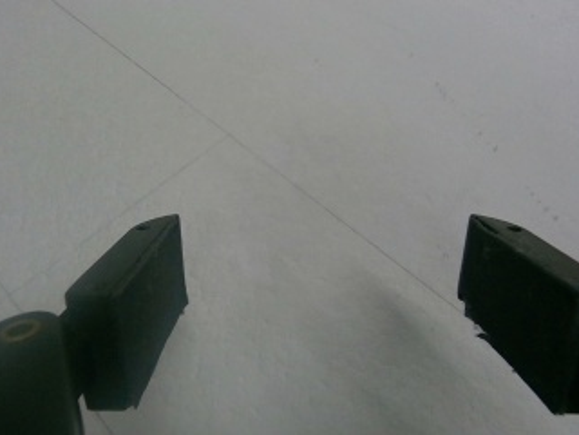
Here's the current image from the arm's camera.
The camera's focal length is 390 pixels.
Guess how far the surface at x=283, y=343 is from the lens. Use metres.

0.122 m

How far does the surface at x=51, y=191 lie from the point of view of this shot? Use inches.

5.7 in

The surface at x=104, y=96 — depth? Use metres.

0.171 m

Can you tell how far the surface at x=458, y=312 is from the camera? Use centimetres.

13.1 cm

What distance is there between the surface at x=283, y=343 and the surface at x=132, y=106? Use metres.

0.119 m

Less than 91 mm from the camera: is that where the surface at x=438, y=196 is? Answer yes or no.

no

